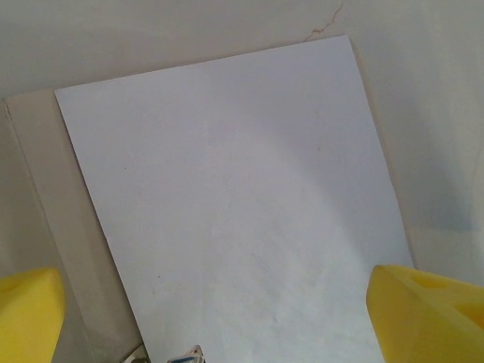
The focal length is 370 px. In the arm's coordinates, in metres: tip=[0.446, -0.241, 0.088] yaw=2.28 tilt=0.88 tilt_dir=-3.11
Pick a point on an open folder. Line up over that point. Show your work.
Open folder: pixel (31, 186)
Where the gripper would land: (117, 263)
Offset right in the image ≈ -0.033 m
Offset up in the image ≈ 0.029 m
Image right, in the arm's axes = (cos(yaw), sin(yaw)) = (cos(2.28), sin(2.28)) = (-0.651, 0.759)
Image up, in the arm's axes = (-sin(yaw), cos(yaw)) = (-0.759, -0.651)
Move = offset right · image right + offset up · image up = -0.033 · (-0.651, 0.759) + 0.029 · (-0.759, -0.651) = (-0.001, -0.044) m
Target = tip + move = (0.446, -0.241) + (-0.001, -0.044) = (0.445, -0.285) m
Length of the move = √((-0.001)² + (-0.044)²) = 0.044 m
Lined up already (within 0.02 m)? 0.044 ≥ 0.02, so no
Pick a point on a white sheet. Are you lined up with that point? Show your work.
White sheet: pixel (237, 205)
Where the gripper would land: (117, 263)
Offset right in the image ≈ 0.061 m
Offset up in the image ≈ 0.024 m
Image right, in the arm's axes = (cos(yaw), sin(yaw)) = (cos(2.28), sin(2.28)) = (-0.651, 0.759)
Image up, in the arm's axes = (-sin(yaw), cos(yaw)) = (-0.759, -0.651)
Move = offset right · image right + offset up · image up = 0.061 · (-0.651, 0.759) + 0.024 · (-0.759, -0.651) = (-0.058, 0.031) m
Target = tip + move = (0.446, -0.241) + (-0.058, 0.031) = (0.388, -0.210) m
Length of the move = √((-0.058)² + 0.031²) = 0.066 m
Lined up (within 0.02 m)? 0.066 ≥ 0.02, so no
